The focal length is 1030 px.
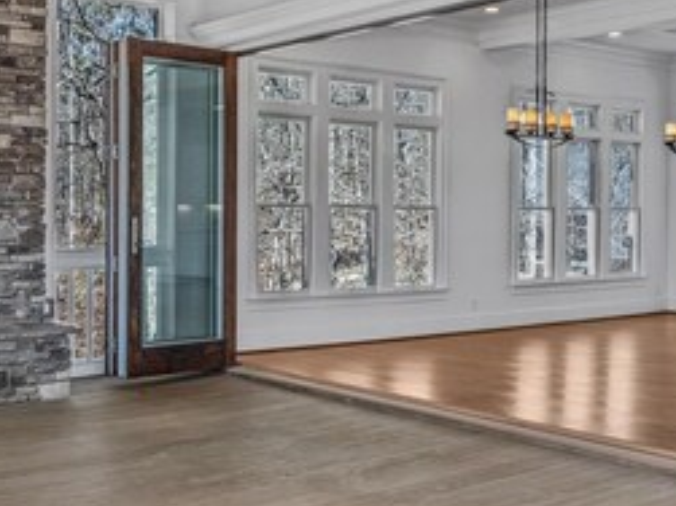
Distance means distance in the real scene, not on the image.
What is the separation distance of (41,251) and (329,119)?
3200mm

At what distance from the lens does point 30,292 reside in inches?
271

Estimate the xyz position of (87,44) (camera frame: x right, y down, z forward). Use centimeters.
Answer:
(-184, -154, 740)

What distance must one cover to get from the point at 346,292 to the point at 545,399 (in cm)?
294

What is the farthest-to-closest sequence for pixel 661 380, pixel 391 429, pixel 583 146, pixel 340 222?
pixel 583 146
pixel 340 222
pixel 661 380
pixel 391 429

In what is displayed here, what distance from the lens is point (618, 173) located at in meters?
12.1

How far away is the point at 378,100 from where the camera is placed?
956 centimetres

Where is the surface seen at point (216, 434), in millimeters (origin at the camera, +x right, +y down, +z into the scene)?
(-659, 974, 5571)

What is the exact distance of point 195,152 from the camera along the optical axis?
7696 millimetres

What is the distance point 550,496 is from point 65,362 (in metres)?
3.36

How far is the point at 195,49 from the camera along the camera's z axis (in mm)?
7415

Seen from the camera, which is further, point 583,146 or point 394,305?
point 583,146

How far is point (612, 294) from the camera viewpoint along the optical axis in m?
12.0

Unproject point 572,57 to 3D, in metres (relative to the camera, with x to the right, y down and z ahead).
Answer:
(2.52, -2.13, 11.37)

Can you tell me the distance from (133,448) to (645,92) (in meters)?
8.98

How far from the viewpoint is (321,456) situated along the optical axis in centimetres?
514

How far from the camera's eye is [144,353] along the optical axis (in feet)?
23.6

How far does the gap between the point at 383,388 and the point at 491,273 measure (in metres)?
3.88

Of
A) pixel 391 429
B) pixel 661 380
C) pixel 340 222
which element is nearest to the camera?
pixel 391 429

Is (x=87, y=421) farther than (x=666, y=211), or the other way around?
(x=666, y=211)

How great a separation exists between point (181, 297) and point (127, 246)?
72 centimetres

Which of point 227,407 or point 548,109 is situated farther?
point 548,109

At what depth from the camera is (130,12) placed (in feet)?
25.1
